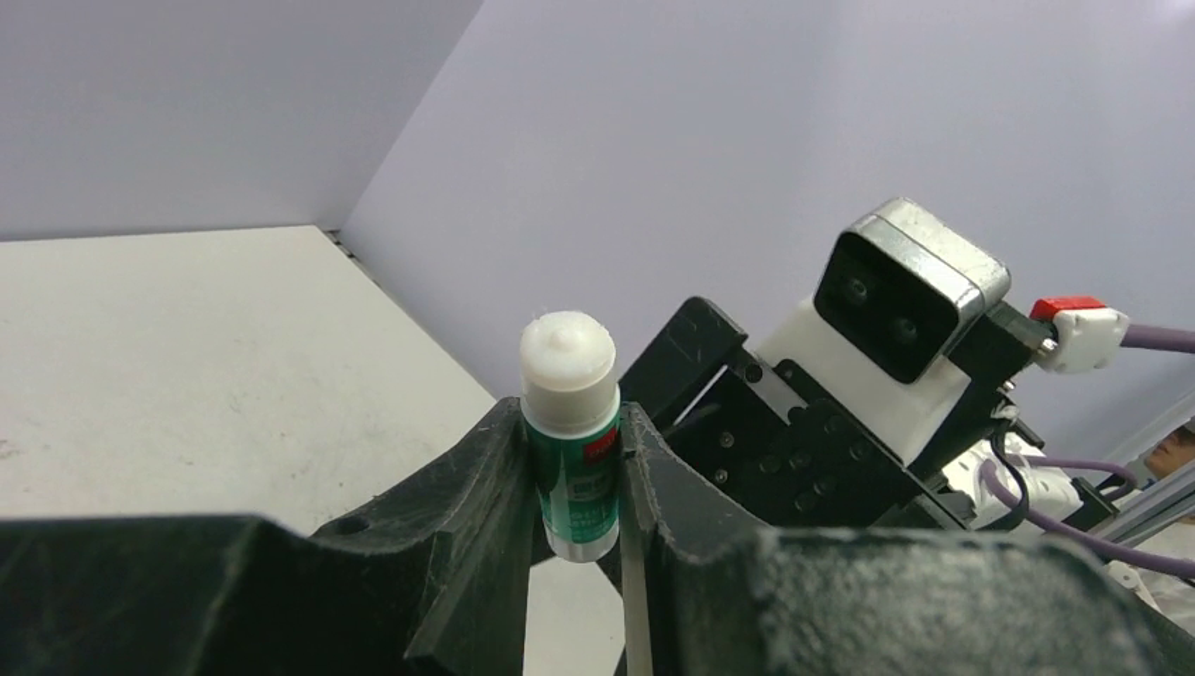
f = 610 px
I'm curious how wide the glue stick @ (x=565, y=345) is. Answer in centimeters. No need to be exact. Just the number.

2

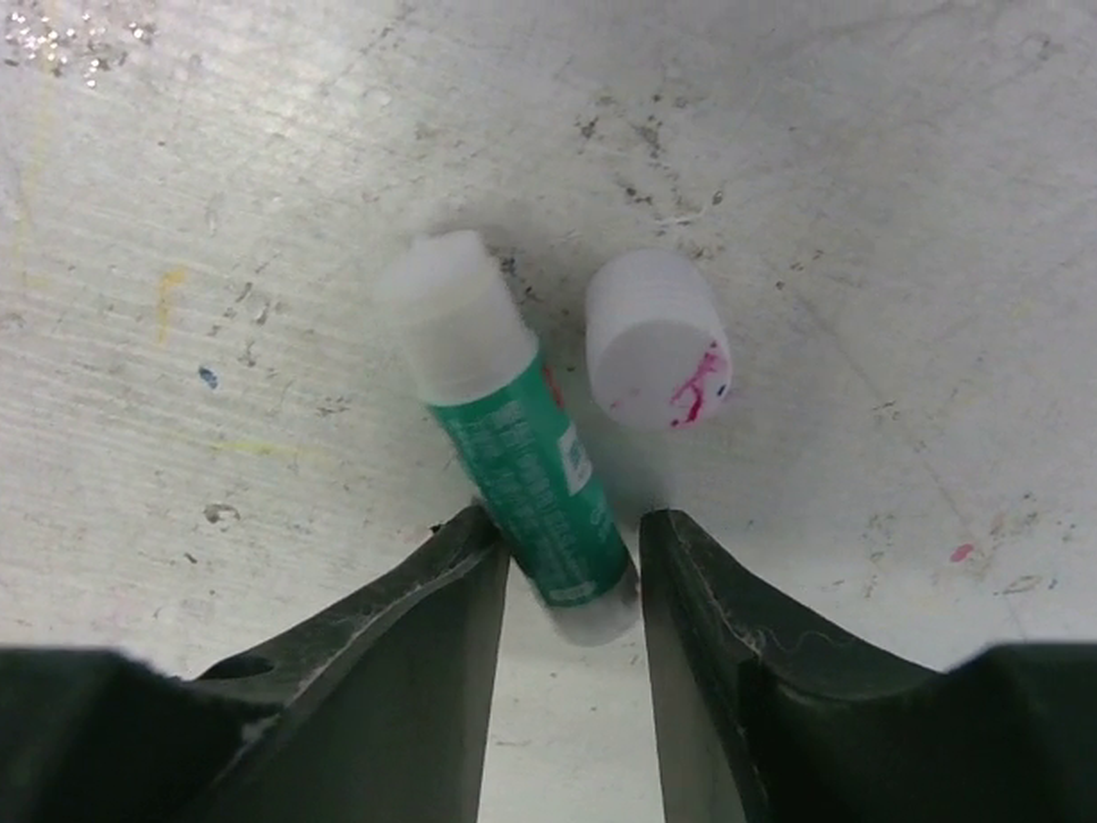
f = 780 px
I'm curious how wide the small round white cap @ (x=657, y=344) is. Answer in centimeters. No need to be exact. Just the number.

2

